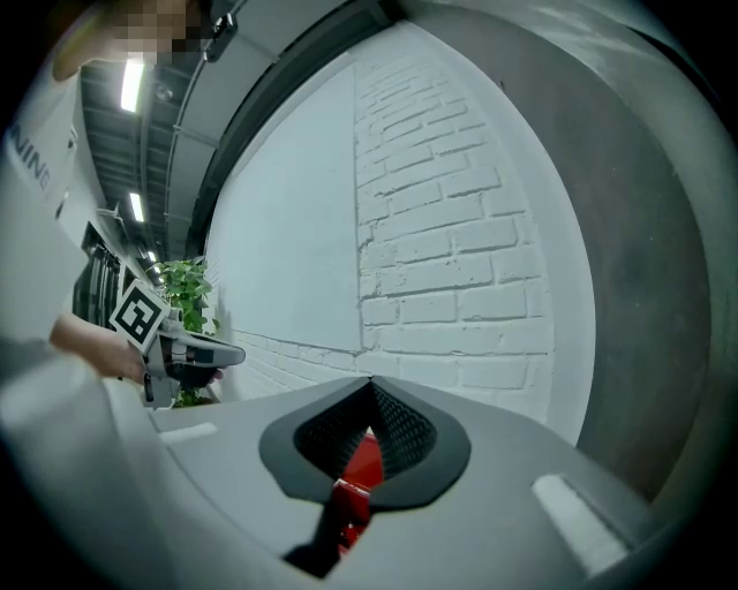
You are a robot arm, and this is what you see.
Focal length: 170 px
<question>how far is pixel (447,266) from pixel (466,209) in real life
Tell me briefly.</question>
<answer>Estimated: 12.2 centimetres.</answer>
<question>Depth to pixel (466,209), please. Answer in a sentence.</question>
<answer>I'd say 29.9 centimetres.</answer>
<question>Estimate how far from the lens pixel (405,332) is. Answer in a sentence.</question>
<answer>That's 35.5 centimetres.</answer>
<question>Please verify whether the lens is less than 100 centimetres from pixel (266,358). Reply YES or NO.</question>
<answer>YES.</answer>
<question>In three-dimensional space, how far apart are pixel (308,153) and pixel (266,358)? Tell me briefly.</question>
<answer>Around 92.9 centimetres, point to point.</answer>
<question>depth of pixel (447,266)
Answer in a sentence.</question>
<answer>That's 31.5 centimetres.</answer>
